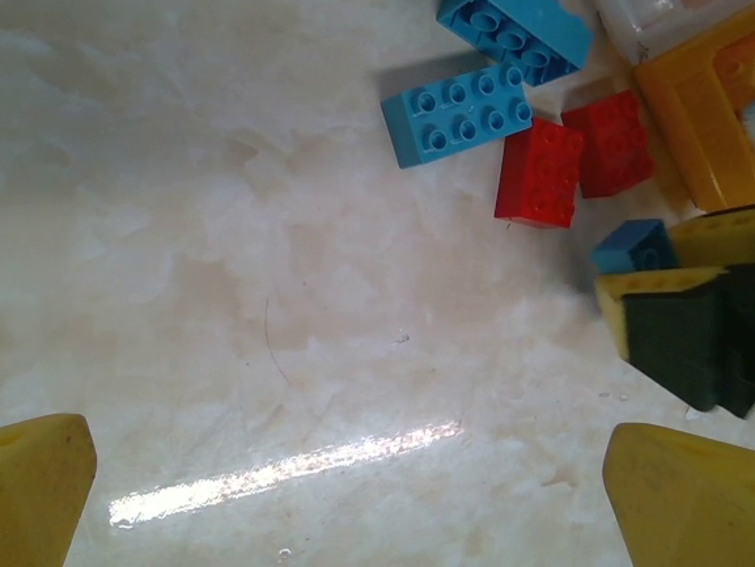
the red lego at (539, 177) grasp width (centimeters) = 3.6
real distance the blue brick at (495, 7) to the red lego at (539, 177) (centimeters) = 7.8
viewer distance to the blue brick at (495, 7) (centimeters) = 21.6
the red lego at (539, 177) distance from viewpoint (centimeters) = 24.3
